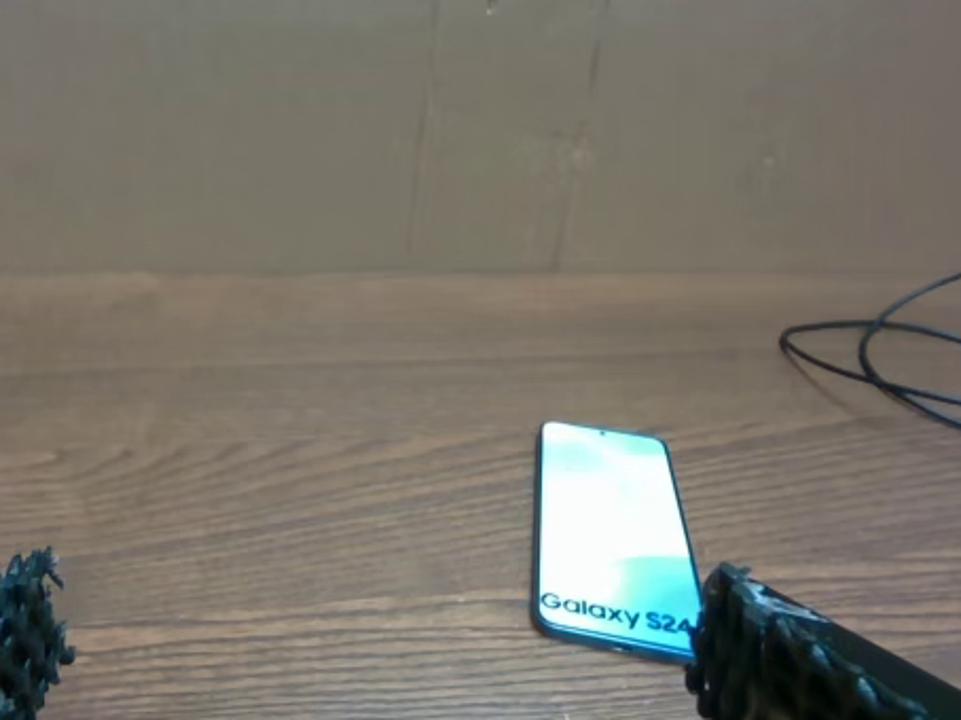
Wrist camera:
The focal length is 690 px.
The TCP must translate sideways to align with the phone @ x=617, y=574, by 10.7 cm right.
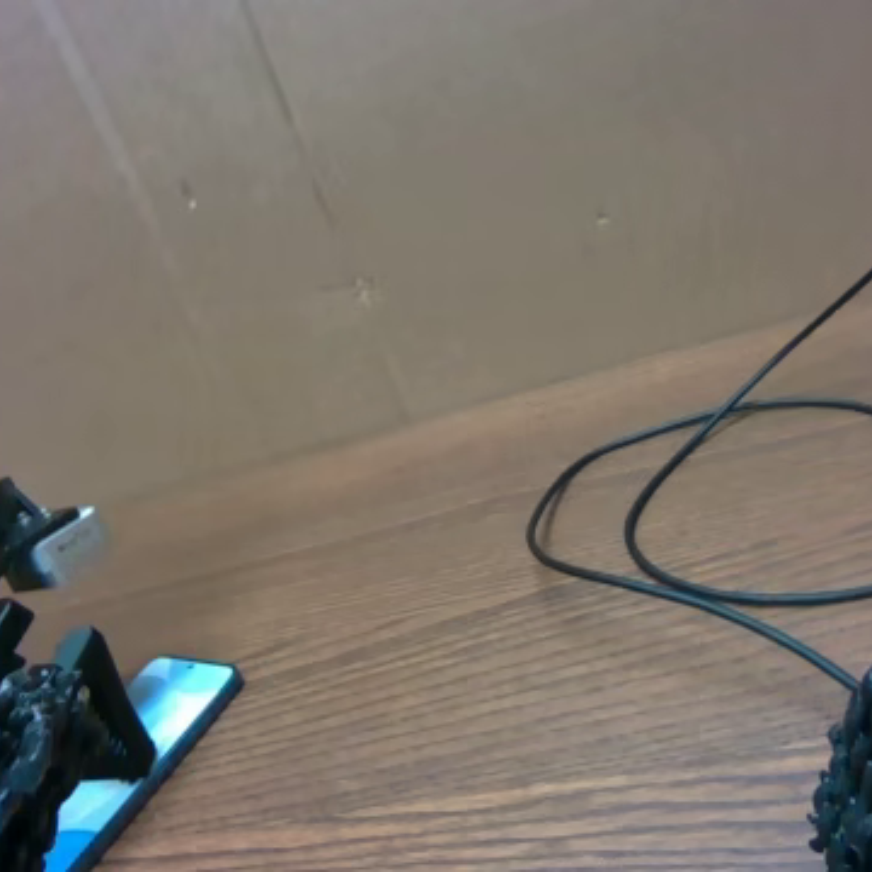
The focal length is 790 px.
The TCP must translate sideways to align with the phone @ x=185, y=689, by 15.0 cm left.
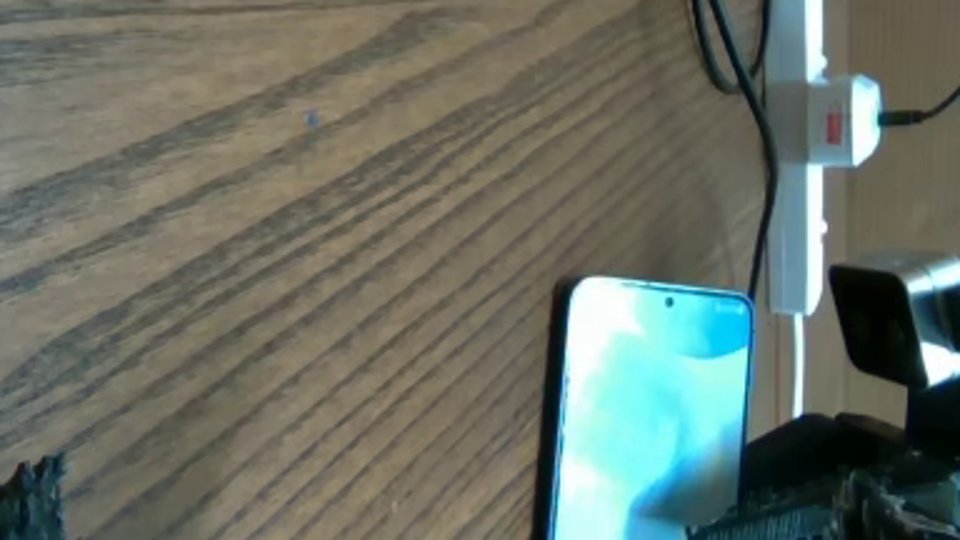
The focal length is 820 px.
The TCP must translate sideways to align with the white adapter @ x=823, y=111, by 20.9 cm right.
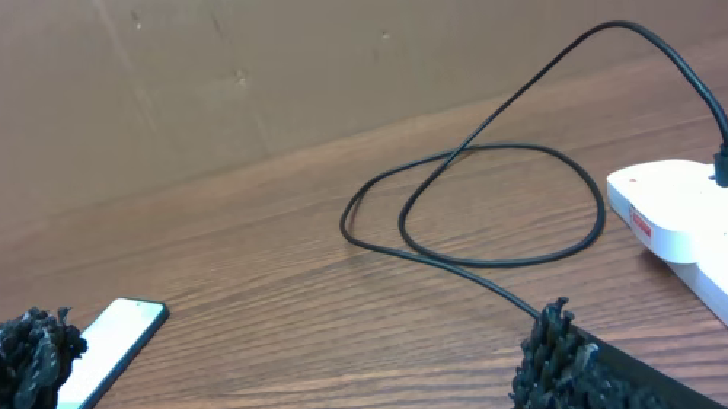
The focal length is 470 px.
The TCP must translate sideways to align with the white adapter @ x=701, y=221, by 21.4 cm right.
